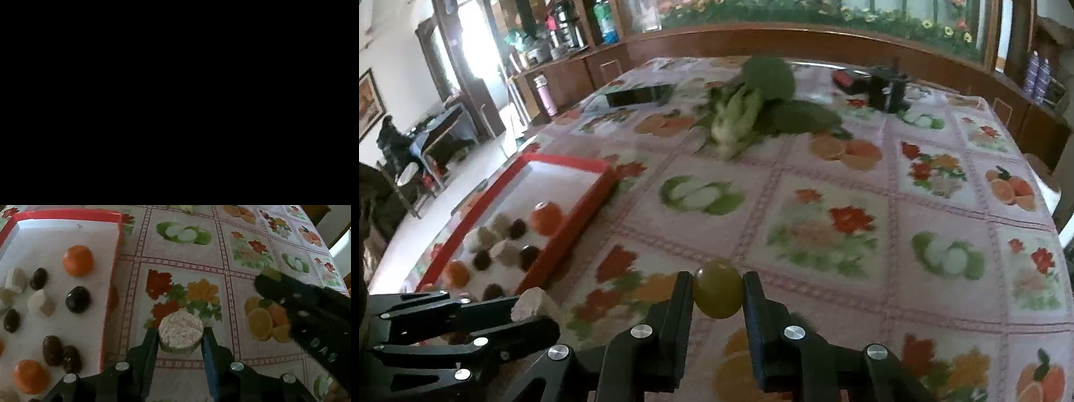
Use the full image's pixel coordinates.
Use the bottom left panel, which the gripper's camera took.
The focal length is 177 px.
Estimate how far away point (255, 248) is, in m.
0.285
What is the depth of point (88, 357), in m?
0.139
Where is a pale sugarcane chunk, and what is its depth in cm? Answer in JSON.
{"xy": [180, 332], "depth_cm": 10.7}
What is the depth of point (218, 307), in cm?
20.5
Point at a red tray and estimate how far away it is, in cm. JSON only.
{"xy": [37, 215], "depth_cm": 18.5}
